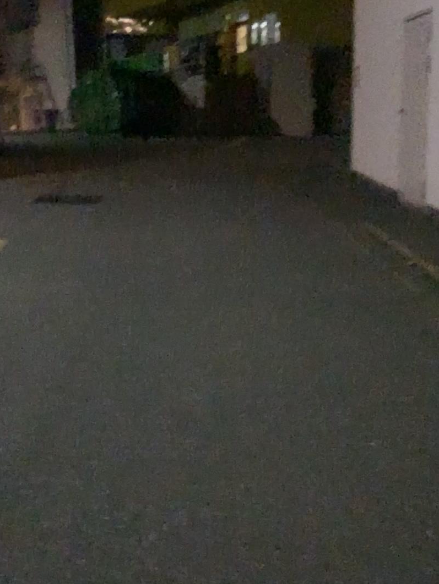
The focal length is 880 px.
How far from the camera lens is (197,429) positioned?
3735 mm

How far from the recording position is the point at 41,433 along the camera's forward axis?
367 cm

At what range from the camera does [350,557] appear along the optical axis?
276 cm

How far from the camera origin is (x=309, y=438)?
3669mm

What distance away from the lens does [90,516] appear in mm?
2976

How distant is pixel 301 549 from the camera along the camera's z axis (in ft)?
9.18

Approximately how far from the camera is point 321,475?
333cm

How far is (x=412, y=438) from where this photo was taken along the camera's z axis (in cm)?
368
